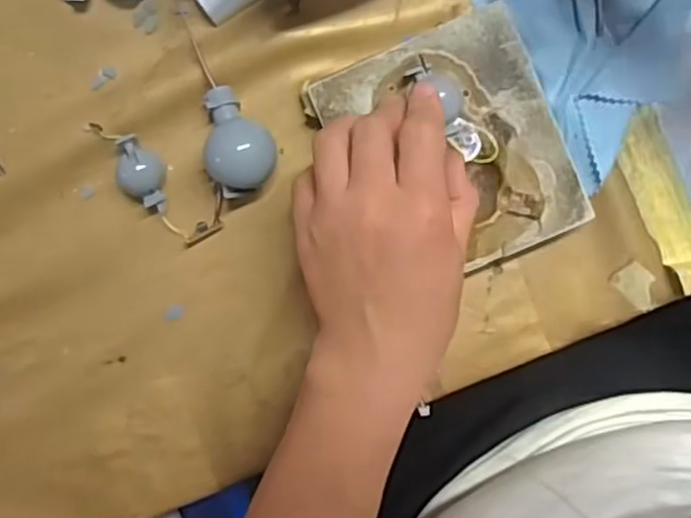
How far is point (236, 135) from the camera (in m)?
0.357
